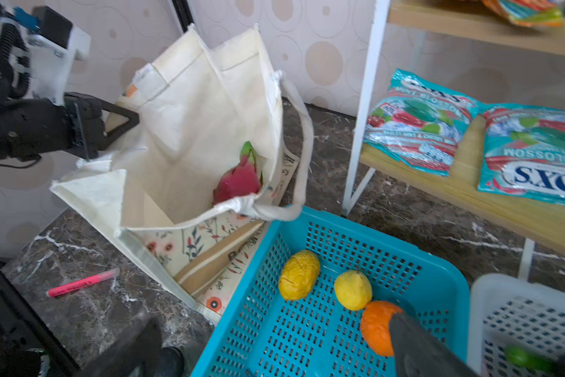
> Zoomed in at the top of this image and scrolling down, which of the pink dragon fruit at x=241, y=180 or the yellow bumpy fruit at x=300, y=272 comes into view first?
The pink dragon fruit
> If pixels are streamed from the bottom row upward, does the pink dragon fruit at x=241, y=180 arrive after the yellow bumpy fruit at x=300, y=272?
Yes
